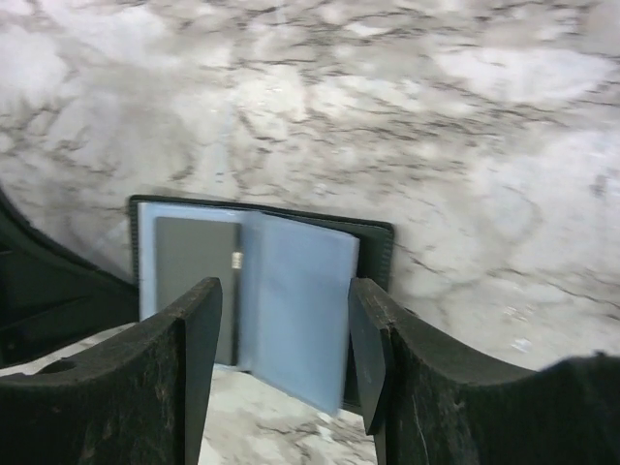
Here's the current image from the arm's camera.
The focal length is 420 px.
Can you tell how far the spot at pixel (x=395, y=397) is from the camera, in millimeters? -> It's 86 millimeters away.
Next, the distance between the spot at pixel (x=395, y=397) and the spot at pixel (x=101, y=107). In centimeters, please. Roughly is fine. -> About 25 centimeters, straight-line.
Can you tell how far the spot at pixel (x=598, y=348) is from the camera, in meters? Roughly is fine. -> Roughly 0.20 meters from the viewpoint.
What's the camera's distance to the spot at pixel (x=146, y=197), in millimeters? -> I'd estimate 258 millimeters.
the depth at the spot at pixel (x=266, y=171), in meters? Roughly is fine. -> It's roughly 0.24 meters from the lens.
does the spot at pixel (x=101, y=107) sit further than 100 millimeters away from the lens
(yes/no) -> Yes
